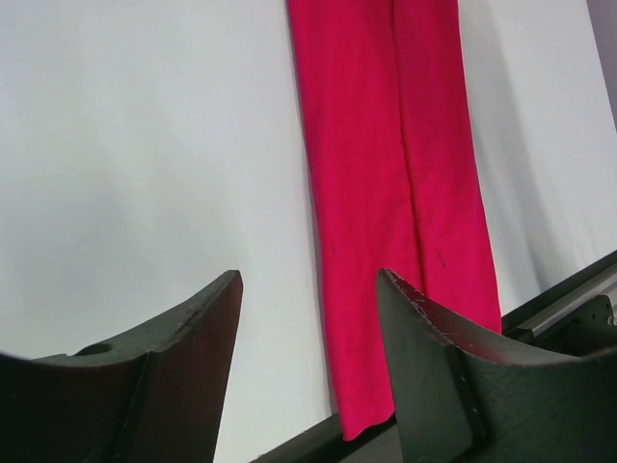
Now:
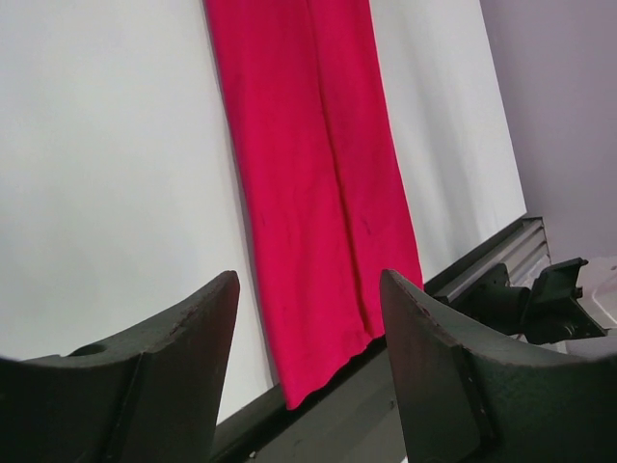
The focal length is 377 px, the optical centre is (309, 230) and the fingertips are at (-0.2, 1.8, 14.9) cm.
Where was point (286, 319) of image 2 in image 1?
[349, 350]
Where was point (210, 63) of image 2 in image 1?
[293, 94]
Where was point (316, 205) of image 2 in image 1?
[389, 237]
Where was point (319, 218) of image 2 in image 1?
[391, 249]
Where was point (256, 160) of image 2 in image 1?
[331, 191]
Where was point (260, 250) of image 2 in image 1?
[328, 279]
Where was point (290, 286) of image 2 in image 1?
[356, 317]
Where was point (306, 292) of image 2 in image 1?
[372, 323]
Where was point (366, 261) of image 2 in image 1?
[439, 294]
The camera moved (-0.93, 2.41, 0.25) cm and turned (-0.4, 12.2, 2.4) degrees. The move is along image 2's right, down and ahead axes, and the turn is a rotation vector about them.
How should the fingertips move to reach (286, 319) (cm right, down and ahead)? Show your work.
Match in image 1: (349, 350)
Lens distortion: small
Without the rotation = (349, 350) rotated by (0.4, -12.2, -2.4) degrees = (273, 347)
Parallax in y = 347 - 319 = 28 px
Pixels from centre = 347 - 230 = 117 px
Depth = (focal length × move down - pixels from centre × move ahead) / parallax = (377 × 2.41 - 117 × 0.25) / 28 = (908.57 - 29.25) / 28 = 879.32 / 28 = 31.4 cm
Right of the camera = (x - centre x) × depth / focal length = (286 - 309) × 31.4 / 377 = -1.9 cm
Down from the camera = (y - centre y) × depth / focal length = (319 - 230) × 31.4 / 377 = 7.4 cm
From the fingertips = (right, down, depth) - fingertips = (-1.9, 7.4, 31.4) - (-0.2, 1.8, 14.9) = (-1.7, 5.6, 16.5) cm
Would the fingertips close on that exact spot? no
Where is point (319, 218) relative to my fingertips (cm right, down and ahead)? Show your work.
Match in image 1: (391, 249)
Lens distortion: small
Without the rotation = (391, 249) rotated by (0.4, -12.2, -2.4) degrees = (310, 244)
Parallax in y = 244 - 218 = 26 px
Pixels from centre = 244 - 230 = 14 px
Depth = (focal length × move down - pixels from centre × move ahead) / parallax = (377 × 2.41 - 14 × 0.25) / 26 = (908.57 - 3.5) / 26 = 905.07 / 26 = 34.8 cm
Right of the camera = (x - centre x) × depth / focal length = (319 - 309) × 34.8 / 377 = 0.9 cm
Down from the camera = (y - centre y) × depth / focal length = (218 - 230) × 34.8 / 377 = -1.1 cm
From the fingertips = (right, down, depth) - fingertips = (0.9, -1.1, 34.8) - (-0.2, 1.8, 14.9) = (1.1, -2.9, 19.9) cm
Would the fingertips close on that exact spot? no
